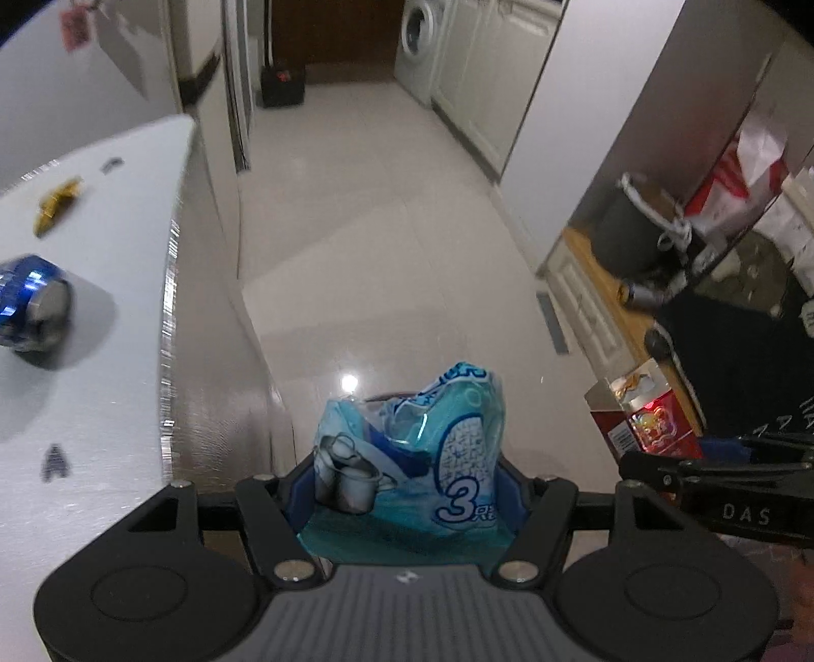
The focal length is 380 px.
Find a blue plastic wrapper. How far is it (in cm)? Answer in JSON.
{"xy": [413, 463], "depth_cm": 10.9}
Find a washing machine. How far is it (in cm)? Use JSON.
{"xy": [419, 60], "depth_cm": 165.4}
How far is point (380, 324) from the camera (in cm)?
112.2
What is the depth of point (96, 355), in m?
0.19
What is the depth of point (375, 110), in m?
1.77
